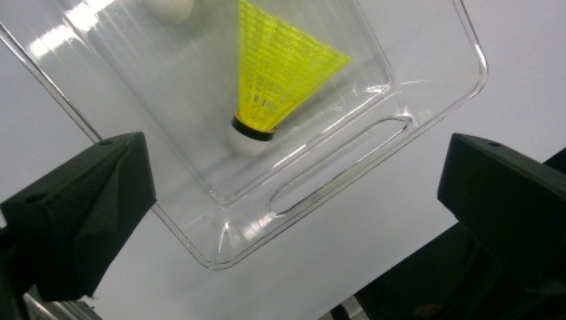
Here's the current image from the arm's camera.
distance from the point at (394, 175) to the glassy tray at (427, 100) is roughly 60mm
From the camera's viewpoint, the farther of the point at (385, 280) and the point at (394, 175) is the point at (385, 280).
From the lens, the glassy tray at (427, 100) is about 213mm away.
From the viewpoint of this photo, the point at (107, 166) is 68mm away.
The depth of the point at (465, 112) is 221mm.
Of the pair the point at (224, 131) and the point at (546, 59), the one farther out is the point at (546, 59).
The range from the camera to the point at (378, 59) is 200mm.
